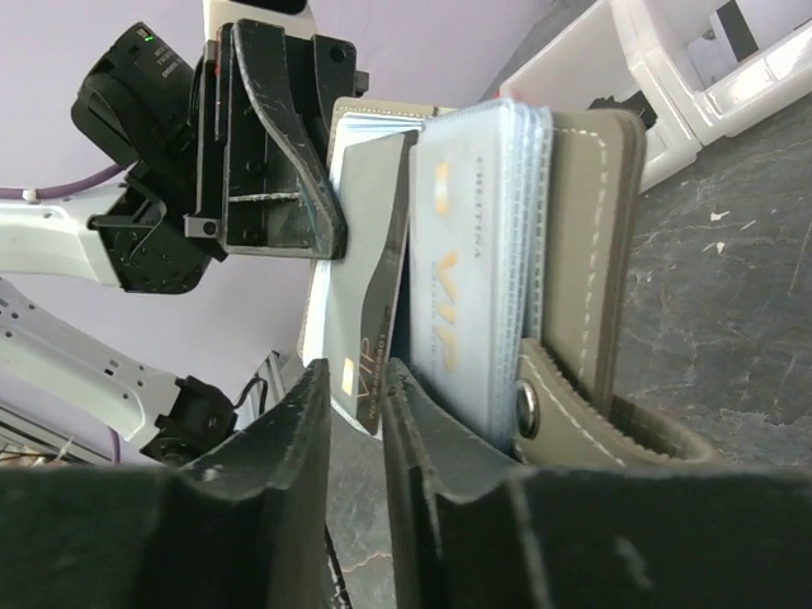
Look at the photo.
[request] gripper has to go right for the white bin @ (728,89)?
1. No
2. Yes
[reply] 2
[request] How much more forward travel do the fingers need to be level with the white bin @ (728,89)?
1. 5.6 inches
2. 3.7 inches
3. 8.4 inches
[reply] 3
